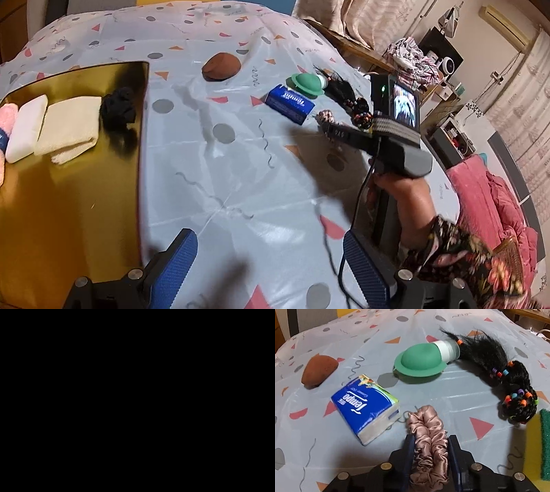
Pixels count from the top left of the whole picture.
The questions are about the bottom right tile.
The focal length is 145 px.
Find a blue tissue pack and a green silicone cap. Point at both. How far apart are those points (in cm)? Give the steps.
Blue tissue pack: at (365, 406), depth ≈ 12.6 cm
Green silicone cap: at (420, 360), depth ≈ 17.6 cm
Gap in the image plane ≈ 7.3 cm
Depth gap = 17.6 - 12.6 = 5.0 cm
Total distance = √(gap in the image plane² + depth gap²) = √(7.3² + 5.0²) = 8.8 cm
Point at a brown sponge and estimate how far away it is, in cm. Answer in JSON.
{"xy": [318, 370], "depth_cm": 17.1}
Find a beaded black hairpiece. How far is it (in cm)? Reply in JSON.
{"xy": [501, 369], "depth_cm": 16.3}
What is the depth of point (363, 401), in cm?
13.0
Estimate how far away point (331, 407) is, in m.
0.16
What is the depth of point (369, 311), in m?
0.53
